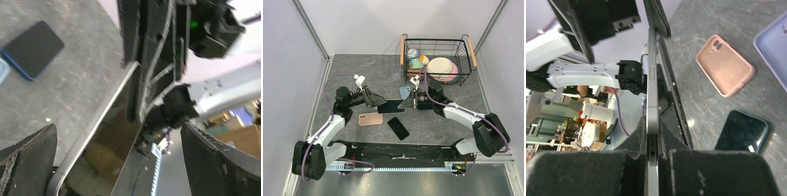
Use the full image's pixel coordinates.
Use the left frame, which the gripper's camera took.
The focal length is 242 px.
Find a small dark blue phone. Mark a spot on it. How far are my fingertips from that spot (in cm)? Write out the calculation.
Where the fingertips would meet: at (118, 128), depth ≈ 14.9 cm
Small dark blue phone: at (32, 50), depth ≈ 42.7 cm
Forward = object depth - fingertip depth = 42.7 - 14.9 = 27.8 cm
Right of the fingertips ≈ -15.7 cm
Down from the fingertips ≈ -10.3 cm
Distance = sqrt(forward^2 + right^2 + down^2) = sqrt(27.8^2 + (-15.7)^2 + (-10.3)^2) = 33.5 cm
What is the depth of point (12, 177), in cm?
8.8
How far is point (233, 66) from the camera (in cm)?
82.6
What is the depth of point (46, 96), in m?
0.422
